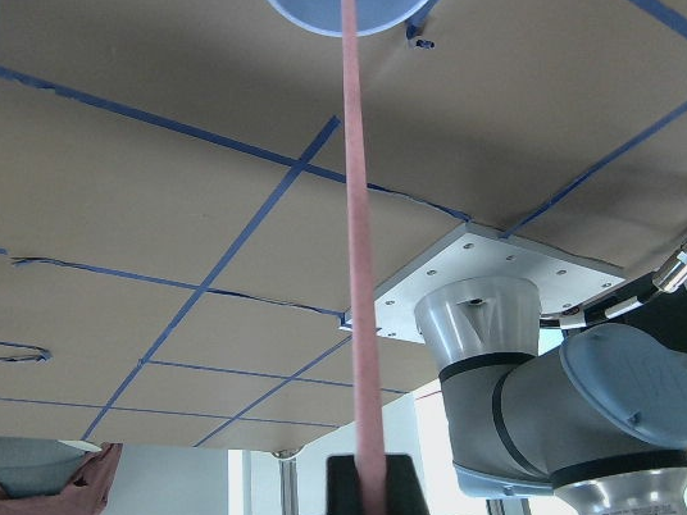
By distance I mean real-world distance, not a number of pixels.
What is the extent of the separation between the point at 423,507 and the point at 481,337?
0.550m

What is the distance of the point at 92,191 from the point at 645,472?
0.508 metres

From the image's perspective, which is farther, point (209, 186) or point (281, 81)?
point (209, 186)

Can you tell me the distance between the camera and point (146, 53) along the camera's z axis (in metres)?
0.386

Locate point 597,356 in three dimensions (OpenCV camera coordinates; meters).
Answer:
(0.219, 0.086, 0.514)

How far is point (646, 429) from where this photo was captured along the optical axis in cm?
47.1

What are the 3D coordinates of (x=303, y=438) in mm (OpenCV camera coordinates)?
(-91, 409, 1323)

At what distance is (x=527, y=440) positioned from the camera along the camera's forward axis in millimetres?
552

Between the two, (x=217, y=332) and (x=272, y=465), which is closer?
(x=217, y=332)

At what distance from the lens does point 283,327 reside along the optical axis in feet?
2.582

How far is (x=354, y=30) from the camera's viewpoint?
249 millimetres

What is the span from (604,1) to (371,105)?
0.547 ft

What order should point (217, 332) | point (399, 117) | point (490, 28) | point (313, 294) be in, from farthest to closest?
point (217, 332)
point (313, 294)
point (399, 117)
point (490, 28)

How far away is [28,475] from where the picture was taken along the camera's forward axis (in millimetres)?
1900

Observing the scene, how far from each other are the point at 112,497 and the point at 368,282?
2152 millimetres

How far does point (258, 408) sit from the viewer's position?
43.14 inches

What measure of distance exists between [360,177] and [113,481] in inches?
83.49

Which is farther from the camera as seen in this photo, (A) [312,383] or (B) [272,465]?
(B) [272,465]

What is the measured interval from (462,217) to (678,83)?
21.2 cm

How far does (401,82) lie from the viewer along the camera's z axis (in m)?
0.430

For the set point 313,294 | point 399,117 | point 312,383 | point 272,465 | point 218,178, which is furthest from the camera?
point 272,465

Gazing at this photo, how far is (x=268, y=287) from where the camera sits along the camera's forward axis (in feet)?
2.243

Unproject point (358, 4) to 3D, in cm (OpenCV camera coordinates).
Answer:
(0.6, -11.2, 26.5)
